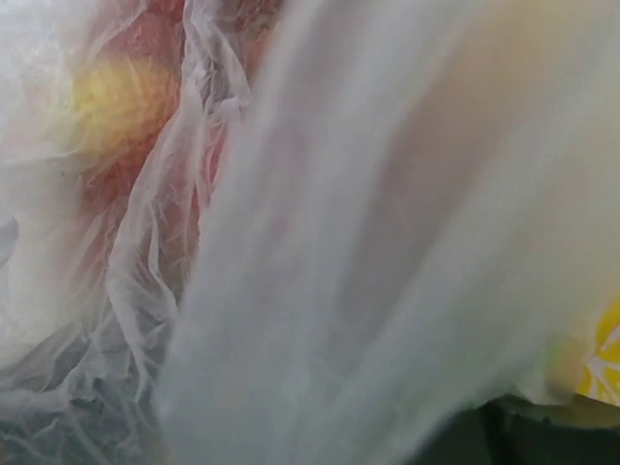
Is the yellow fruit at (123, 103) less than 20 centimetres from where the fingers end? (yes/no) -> yes
